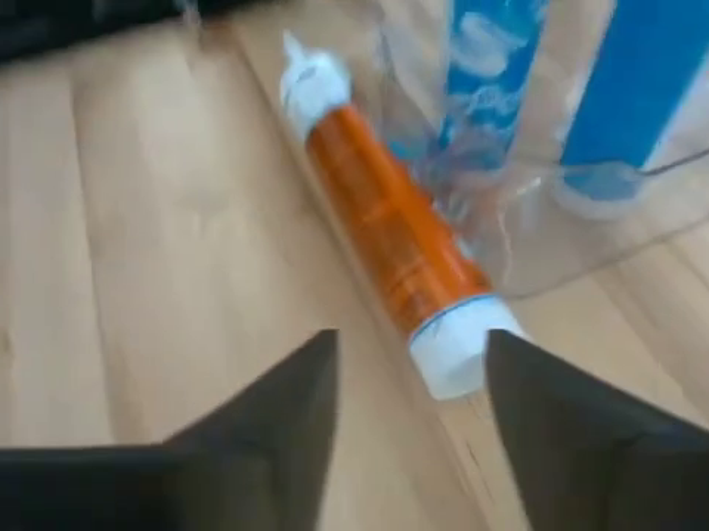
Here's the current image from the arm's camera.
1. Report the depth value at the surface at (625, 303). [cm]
23.9 cm
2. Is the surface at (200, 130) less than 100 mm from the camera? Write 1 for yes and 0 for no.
0
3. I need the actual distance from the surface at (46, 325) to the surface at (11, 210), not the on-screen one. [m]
0.101 m
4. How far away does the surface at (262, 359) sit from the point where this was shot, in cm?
24.2 cm
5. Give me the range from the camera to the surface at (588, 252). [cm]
25.7 cm
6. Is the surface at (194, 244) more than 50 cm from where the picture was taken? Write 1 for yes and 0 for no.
0
